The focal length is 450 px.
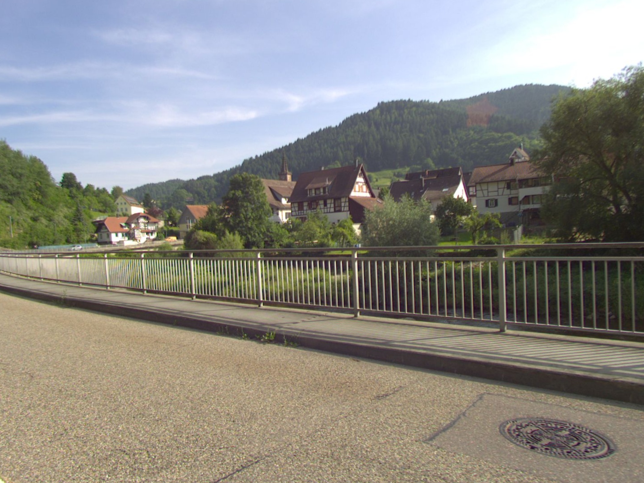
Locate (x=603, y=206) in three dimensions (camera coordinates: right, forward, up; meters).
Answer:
(21.86, 36.98, 2.64)

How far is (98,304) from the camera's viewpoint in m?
10.8

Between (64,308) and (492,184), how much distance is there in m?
73.0

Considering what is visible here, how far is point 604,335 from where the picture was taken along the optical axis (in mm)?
5850

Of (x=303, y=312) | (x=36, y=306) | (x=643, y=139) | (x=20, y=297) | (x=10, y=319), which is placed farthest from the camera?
(x=643, y=139)

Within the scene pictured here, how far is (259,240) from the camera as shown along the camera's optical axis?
2509 inches

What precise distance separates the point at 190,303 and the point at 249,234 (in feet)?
183

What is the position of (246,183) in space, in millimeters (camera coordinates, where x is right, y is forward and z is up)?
(-11413, 66164, 8413)

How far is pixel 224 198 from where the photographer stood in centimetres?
6506

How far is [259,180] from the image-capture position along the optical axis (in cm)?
6567

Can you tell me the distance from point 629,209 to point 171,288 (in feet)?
127

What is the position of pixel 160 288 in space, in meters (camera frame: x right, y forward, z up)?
(-4.35, 11.72, -1.22)

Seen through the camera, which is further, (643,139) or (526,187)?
(526,187)

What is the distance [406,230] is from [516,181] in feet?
144

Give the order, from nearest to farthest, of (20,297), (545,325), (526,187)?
(545,325) → (20,297) → (526,187)

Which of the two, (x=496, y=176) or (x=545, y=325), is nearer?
(x=545, y=325)

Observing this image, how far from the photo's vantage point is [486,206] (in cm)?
7568

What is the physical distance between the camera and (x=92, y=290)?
14.0 m

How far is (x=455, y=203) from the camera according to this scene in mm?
65971

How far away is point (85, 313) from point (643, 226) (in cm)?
3943

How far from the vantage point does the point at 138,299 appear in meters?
11.5

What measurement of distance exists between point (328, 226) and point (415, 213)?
35138mm

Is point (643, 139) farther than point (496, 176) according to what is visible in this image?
No
